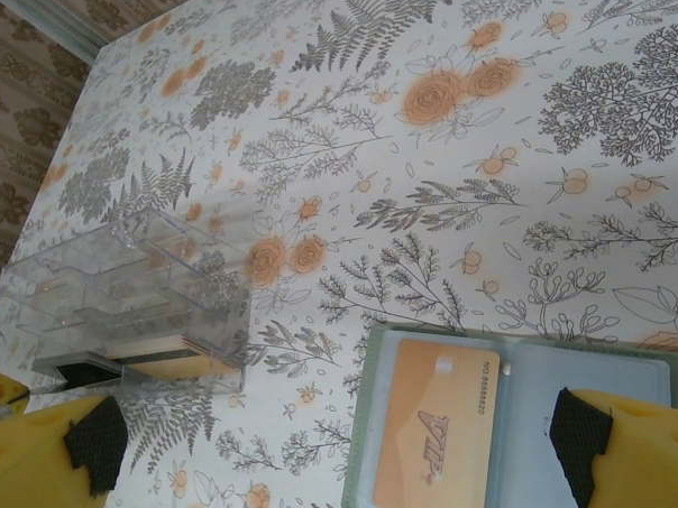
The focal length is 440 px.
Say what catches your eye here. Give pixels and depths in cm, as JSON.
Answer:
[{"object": "card holder", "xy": [529, 427], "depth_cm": 20.1}, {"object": "desk", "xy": [512, 146], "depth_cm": 26.3}, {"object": "tan-orange credit card", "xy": [438, 428], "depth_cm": 21.9}]

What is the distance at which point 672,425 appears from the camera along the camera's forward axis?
74 mm

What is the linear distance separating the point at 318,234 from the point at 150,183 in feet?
0.84

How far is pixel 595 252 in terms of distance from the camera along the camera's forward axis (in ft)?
0.72

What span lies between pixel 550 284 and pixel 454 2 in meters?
0.23

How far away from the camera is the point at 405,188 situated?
294mm

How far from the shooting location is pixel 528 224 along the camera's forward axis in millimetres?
242

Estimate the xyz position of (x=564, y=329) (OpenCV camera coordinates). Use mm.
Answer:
(110, 37, 215)

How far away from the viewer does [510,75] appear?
28.1 cm

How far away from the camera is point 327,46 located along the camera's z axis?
39.5cm

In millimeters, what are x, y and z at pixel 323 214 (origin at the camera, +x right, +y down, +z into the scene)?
(-11, -29, 325)

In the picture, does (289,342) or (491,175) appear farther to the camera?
(289,342)

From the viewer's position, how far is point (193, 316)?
0.30 metres

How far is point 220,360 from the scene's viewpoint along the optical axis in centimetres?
29.8

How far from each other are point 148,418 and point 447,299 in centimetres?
25.8

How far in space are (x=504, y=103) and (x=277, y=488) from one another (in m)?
0.28

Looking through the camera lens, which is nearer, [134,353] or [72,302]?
[134,353]

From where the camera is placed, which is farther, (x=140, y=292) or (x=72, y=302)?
(x=72, y=302)
